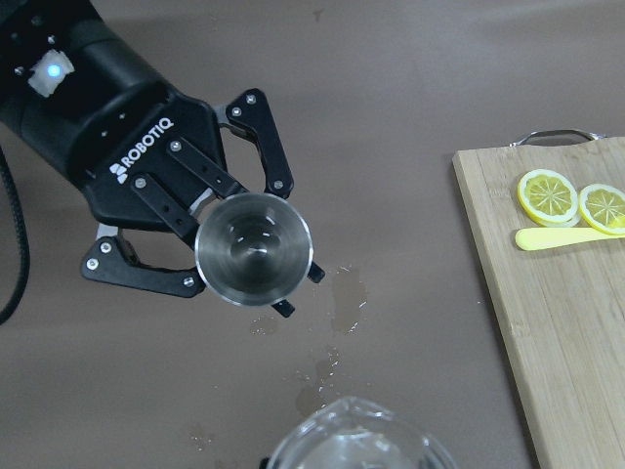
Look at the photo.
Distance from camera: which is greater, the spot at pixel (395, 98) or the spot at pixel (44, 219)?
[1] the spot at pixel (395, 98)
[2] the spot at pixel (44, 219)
1
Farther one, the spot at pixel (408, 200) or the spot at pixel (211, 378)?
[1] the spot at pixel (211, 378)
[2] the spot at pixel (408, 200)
2
